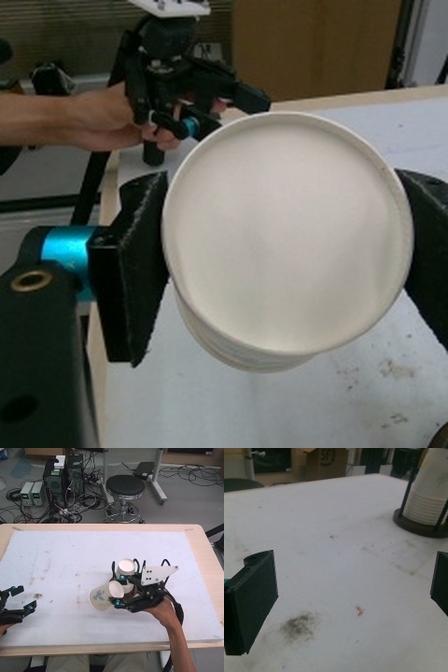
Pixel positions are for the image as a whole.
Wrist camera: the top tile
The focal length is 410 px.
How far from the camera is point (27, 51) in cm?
256.3

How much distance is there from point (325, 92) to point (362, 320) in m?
2.008

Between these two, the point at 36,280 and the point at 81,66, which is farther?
the point at 81,66

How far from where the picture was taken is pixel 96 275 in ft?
0.248

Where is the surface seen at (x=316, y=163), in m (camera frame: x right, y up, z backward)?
(0.022, 0.014, -0.096)

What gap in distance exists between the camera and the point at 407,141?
474 millimetres

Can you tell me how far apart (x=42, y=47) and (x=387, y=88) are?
207.6 cm

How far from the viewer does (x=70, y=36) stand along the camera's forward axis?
8.404 ft

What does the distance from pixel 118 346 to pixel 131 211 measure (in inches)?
1.06

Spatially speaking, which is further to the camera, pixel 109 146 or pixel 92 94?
pixel 109 146

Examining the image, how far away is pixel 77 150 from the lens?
6.335 feet

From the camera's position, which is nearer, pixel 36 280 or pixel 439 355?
pixel 36 280

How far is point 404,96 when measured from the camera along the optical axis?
0.584m

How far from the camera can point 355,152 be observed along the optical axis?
9.6 centimetres

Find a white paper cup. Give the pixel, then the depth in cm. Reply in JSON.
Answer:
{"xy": [286, 236], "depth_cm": 9.3}

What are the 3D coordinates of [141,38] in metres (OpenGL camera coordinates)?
(-0.075, 0.168, -0.371)

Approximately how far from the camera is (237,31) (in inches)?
66.80
